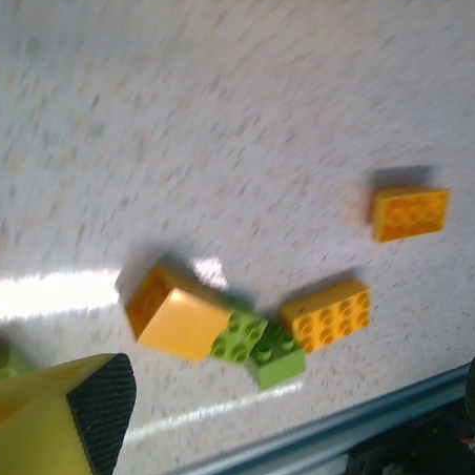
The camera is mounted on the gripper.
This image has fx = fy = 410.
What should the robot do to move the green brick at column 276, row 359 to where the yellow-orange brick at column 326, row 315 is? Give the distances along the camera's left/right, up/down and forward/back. Right by 3.1 centimeters, up by 2.2 centimeters, forward by 2.2 centimeters
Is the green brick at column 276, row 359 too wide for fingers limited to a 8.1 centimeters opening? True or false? False
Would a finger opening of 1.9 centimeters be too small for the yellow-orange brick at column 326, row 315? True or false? True
